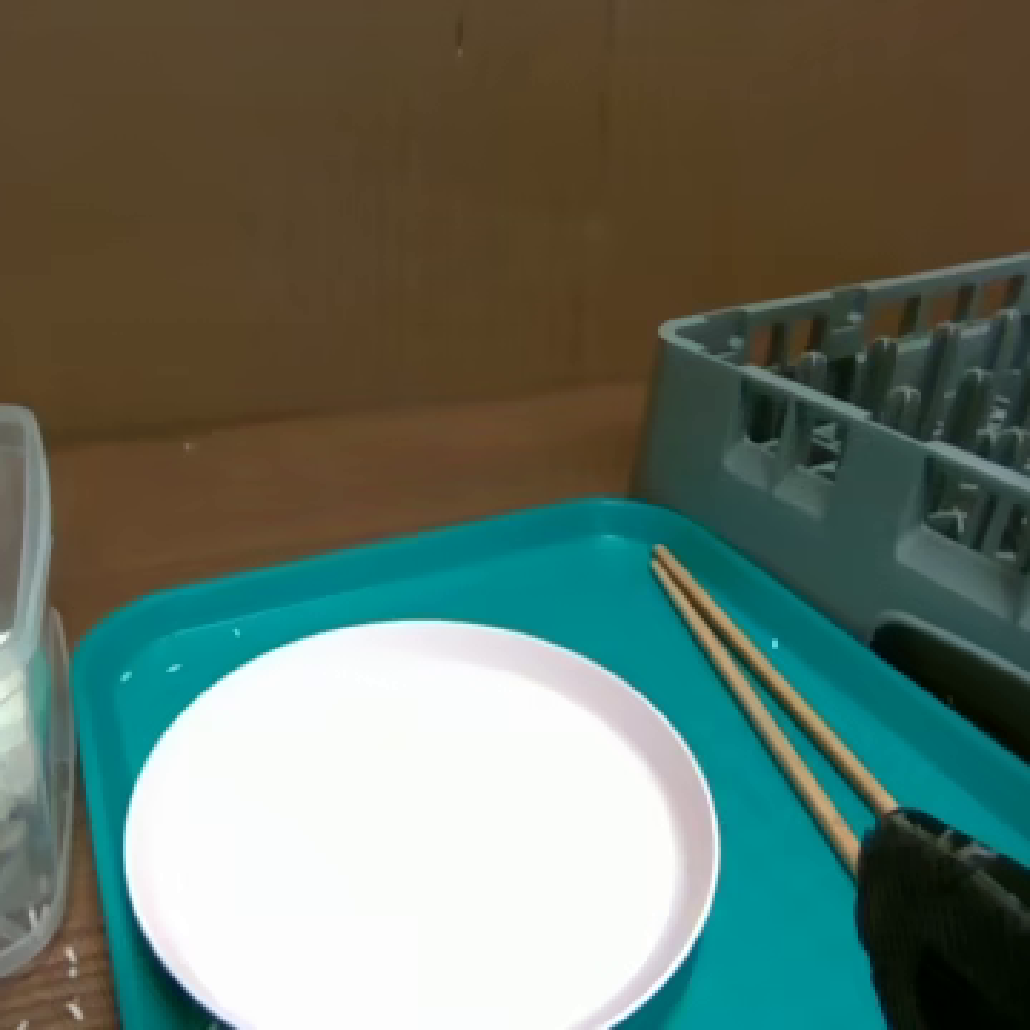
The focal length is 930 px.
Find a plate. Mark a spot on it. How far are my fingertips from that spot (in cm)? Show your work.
Where the fingertips would meet: at (412, 846), depth: about 9.5 cm
Plate: at (427, 848), depth: about 30.2 cm
Ahead = object depth - fingertip depth = 30.2 - 9.5 = 20.7 cm
Right of the fingertips: about 0.3 cm
Down from the fingertips: about 7.4 cm
Straight-line distance = sqrt(ahead^2 + right^2 + down^2) = sqrt(20.7^2 + 0.3^2 + 7.4^2) = 22.0 cm
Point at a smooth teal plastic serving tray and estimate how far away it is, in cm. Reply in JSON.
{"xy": [542, 573], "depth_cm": 45.1}
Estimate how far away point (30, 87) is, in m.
0.489
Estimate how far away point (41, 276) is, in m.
0.535
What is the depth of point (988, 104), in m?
0.668
